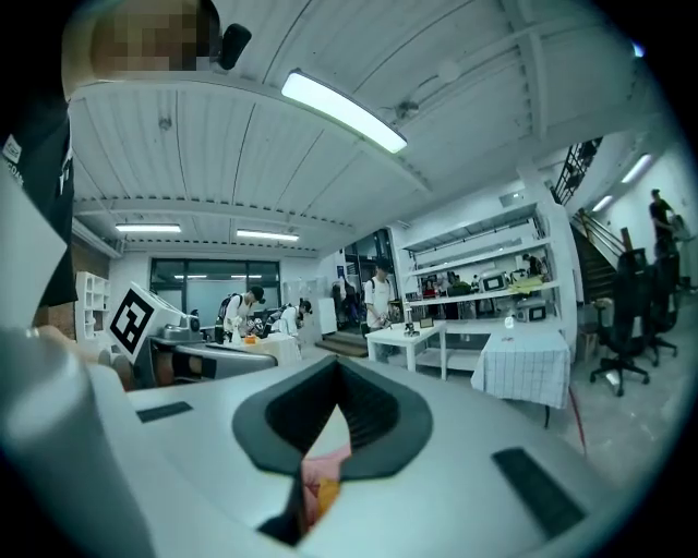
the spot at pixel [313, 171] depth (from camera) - 1.95m
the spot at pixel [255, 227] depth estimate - 3.13m
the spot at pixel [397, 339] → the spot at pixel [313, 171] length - 2.25m
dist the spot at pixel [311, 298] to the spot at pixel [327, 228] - 2.07m
